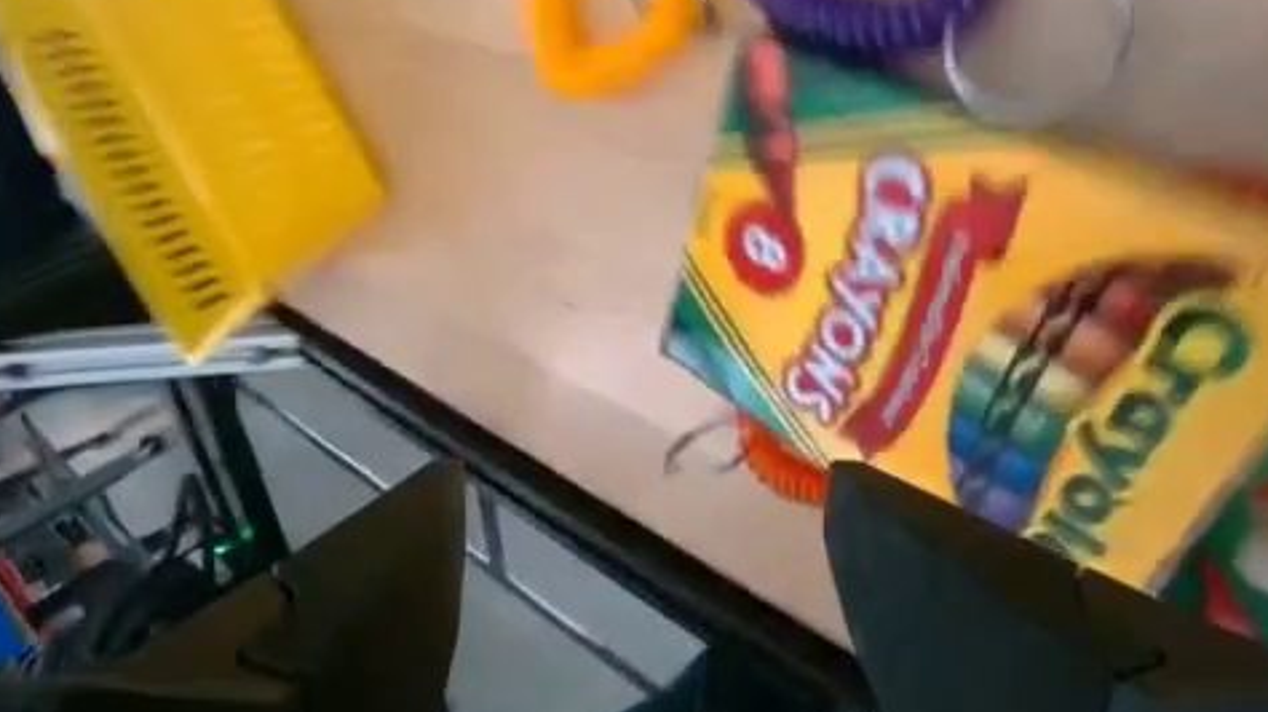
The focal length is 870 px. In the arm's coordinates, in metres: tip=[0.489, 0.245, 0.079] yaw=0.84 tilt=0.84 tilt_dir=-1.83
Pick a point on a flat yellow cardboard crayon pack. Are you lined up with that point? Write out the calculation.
Flat yellow cardboard crayon pack: pixel (1007, 357)
Where the gripper would land if lowered vertically: (910, 285)
Error right in the picture ≈ 0.019 m
Error up in the picture ≈ -0.003 m
Picture right, in the arm's axes = (cos(yaw), sin(yaw)) = (cos(0.84), sin(0.84)) = (0.667, 0.745)
Picture up, in the arm's axes = (-sin(yaw), cos(yaw)) = (-0.745, 0.667)
Move = error right × picture right + error up × picture up = 0.019 × (0.667, 0.745) + (-0.003) × (-0.745, 0.667) = (0.015, 0.012) m
Goal = tip + move = (0.489, 0.245) + (0.015, 0.012) = (0.504, 0.257) m
Distance to move = √(0.015² + 0.012²) = 0.019 m
Lined up (within 0.02 m)? 0.019 < 0.02, so yes
